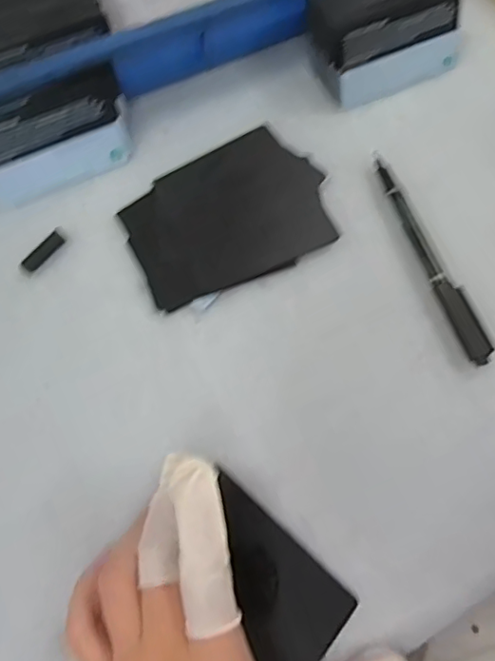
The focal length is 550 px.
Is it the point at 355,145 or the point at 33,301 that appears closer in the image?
the point at 33,301

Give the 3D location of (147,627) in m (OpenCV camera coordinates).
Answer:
(-0.040, 0.113, 0.232)

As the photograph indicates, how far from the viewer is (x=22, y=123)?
0.294 m

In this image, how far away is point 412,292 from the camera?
0.317 metres

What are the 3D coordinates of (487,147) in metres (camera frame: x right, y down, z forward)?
(0.148, -0.114, 0.343)

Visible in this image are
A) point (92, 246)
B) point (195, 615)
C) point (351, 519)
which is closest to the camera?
point (195, 615)

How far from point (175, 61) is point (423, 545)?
0.299 meters

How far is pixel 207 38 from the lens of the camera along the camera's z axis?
0.317 m

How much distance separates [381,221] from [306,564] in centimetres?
18.4

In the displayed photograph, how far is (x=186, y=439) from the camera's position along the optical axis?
0.286 m

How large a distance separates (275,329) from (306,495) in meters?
0.082

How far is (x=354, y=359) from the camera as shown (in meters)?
0.304

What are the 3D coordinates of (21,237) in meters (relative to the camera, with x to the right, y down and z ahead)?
(-0.137, -0.056, 0.315)

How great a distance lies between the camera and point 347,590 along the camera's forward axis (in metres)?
0.275

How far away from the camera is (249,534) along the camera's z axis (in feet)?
0.904

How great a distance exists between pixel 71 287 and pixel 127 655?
0.569 feet

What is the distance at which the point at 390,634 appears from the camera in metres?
0.273

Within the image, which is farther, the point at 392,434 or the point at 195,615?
the point at 392,434

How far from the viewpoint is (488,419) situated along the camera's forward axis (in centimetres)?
30.0

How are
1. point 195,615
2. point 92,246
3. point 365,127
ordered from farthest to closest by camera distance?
point 365,127
point 92,246
point 195,615

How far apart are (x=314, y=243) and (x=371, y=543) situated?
15.2 centimetres

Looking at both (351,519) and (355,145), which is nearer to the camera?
(351,519)

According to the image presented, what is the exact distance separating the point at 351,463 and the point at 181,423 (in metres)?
0.085
